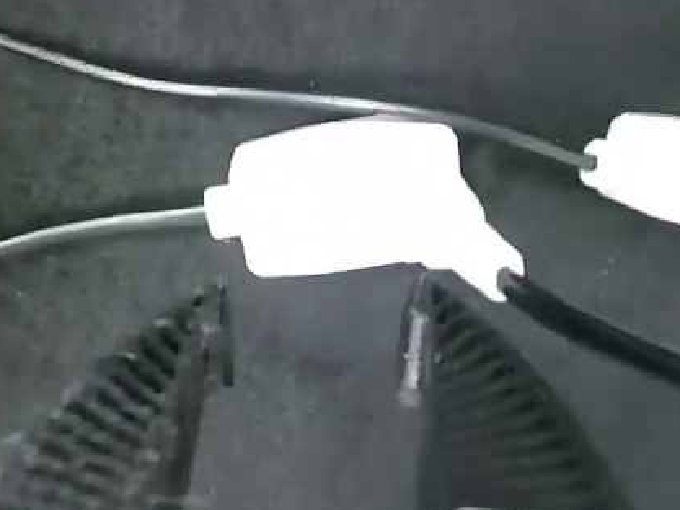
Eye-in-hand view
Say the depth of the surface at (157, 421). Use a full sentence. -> From where the picture was taken, the surface at (157, 421) is about 3.9 in away.
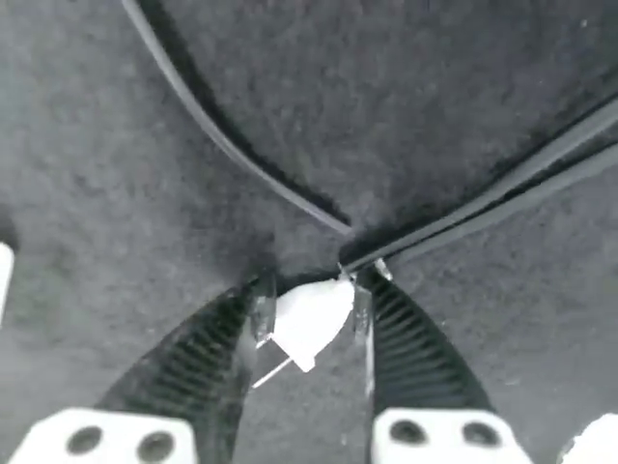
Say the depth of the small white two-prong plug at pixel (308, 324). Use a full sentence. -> From where the picture was taken, the small white two-prong plug at pixel (308, 324) is about 4.6 in away.
